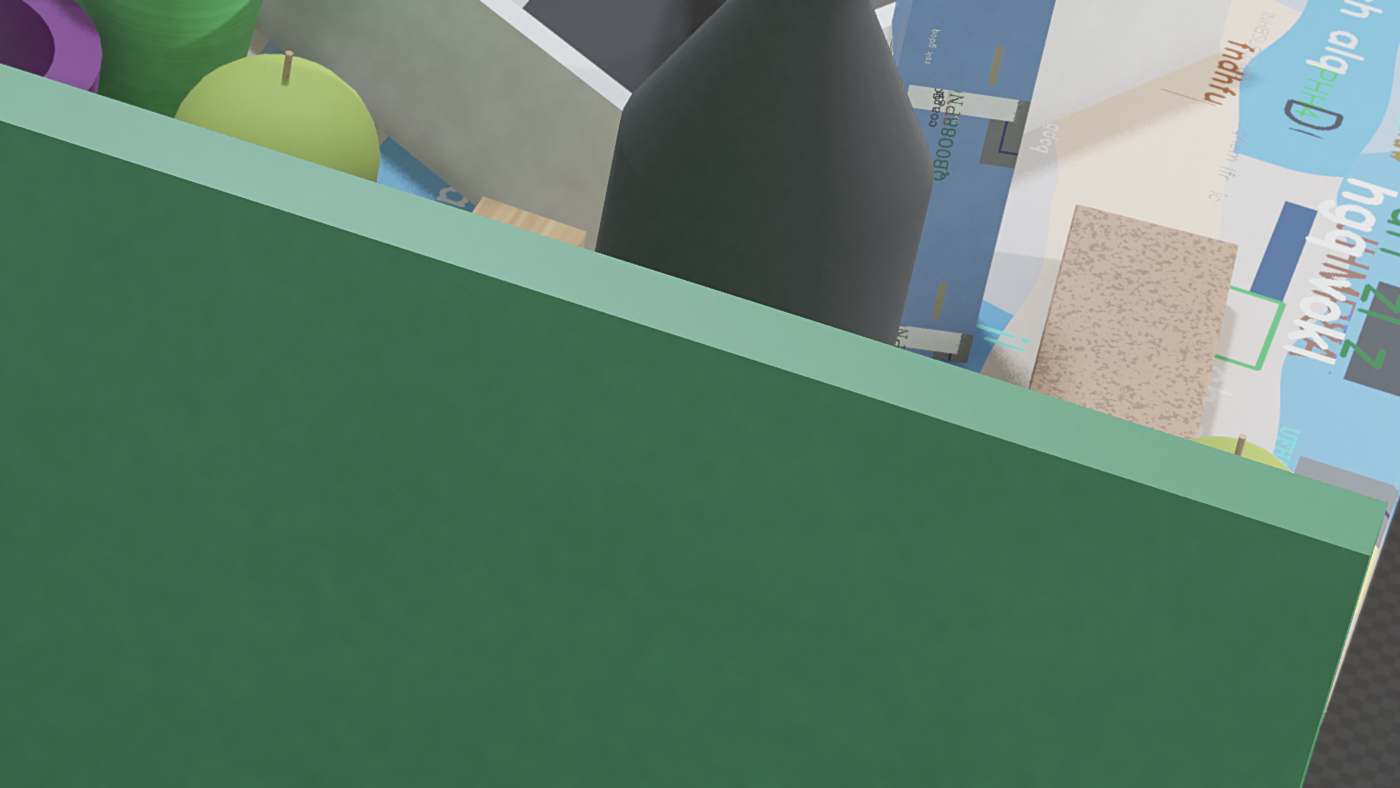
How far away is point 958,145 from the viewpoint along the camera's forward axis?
1.91m

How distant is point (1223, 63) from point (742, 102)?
1.863 feet

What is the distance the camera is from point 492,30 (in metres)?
1.95

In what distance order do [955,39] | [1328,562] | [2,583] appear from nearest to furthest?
[1328,562]
[2,583]
[955,39]

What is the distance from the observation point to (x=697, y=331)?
4.205ft

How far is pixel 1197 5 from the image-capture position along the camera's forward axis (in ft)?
6.93

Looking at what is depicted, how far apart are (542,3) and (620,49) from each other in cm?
3.5

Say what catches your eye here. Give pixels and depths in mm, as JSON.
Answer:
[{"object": "box", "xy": [1135, 320], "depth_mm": 1959}]

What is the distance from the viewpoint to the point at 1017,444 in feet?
4.16

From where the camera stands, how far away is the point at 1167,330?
1.96 metres

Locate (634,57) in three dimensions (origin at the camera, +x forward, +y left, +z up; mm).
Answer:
(2056, 23, 116)

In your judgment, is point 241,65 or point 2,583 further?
point 241,65

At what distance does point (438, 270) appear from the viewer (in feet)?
4.23

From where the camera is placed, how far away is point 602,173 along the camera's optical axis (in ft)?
6.34

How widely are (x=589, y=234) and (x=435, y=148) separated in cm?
7.7

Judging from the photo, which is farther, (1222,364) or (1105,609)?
(1222,364)

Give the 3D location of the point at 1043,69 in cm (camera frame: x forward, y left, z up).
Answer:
(206.4, -11.9, 11.3)

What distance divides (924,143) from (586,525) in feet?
1.13
